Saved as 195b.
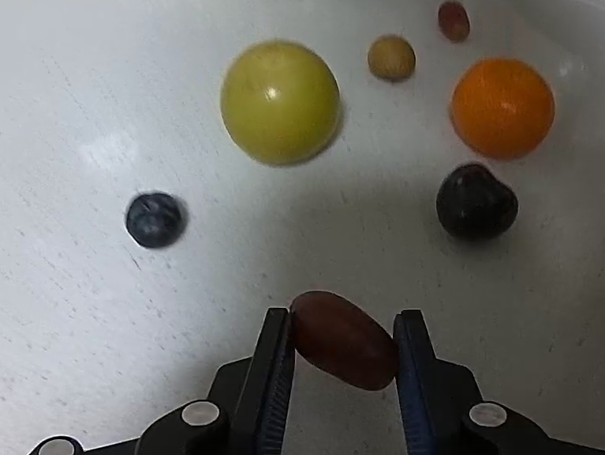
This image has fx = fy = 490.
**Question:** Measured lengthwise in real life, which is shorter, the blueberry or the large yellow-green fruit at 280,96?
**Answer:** the blueberry

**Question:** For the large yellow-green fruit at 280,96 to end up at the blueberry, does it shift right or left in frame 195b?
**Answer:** left

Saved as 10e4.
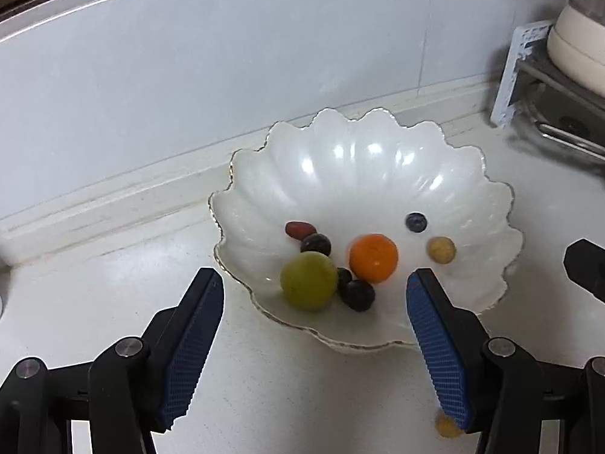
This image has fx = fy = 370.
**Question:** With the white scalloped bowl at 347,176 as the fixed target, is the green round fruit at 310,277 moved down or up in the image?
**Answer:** up

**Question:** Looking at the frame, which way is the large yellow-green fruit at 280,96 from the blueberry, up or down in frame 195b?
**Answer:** up

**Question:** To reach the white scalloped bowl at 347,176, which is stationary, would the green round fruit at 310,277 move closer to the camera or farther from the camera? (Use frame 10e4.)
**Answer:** farther

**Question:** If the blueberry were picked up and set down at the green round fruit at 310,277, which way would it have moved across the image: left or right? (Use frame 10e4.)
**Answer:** left

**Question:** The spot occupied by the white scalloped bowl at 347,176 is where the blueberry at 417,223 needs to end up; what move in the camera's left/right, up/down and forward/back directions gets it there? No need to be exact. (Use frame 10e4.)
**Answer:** 68 millimetres left, then 48 millimetres up, then 60 millimetres forward

